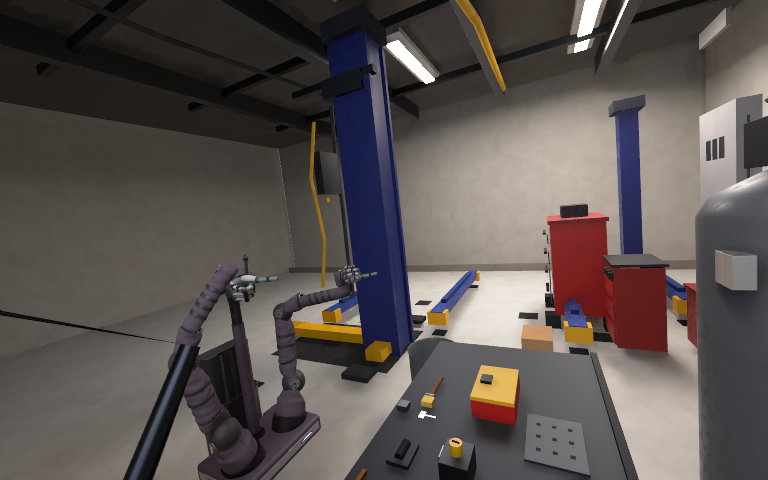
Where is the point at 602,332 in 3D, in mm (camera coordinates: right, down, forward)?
(2714, 1149, 3843)

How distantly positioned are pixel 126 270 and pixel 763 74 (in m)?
12.027

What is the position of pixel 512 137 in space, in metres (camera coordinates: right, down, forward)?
(3.168, -2.527, 7.629)

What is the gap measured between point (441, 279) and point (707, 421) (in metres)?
6.190

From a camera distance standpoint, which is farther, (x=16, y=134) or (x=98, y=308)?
(x=98, y=308)

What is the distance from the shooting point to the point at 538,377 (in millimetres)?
1603

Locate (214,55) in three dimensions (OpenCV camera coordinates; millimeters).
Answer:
(-2167, -2359, 3956)

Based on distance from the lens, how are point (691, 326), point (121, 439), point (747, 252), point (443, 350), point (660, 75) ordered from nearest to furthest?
point (747, 252)
point (443, 350)
point (121, 439)
point (691, 326)
point (660, 75)

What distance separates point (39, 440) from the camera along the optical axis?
2935 mm

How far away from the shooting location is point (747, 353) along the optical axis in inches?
43.75

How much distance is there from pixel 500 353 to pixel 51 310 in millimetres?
8217

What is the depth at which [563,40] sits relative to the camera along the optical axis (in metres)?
4.916

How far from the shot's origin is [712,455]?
4.226ft

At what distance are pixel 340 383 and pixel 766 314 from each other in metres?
3.174

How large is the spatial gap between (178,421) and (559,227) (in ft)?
15.548

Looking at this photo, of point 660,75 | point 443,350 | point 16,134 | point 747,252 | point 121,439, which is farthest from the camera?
point 660,75

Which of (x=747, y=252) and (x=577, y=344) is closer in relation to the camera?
(x=747, y=252)

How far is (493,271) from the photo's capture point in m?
7.716

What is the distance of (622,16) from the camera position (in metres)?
4.017

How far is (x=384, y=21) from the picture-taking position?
3.940m

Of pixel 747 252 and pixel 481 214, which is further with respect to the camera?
pixel 481 214

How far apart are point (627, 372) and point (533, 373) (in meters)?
2.112

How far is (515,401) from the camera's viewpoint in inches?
51.95
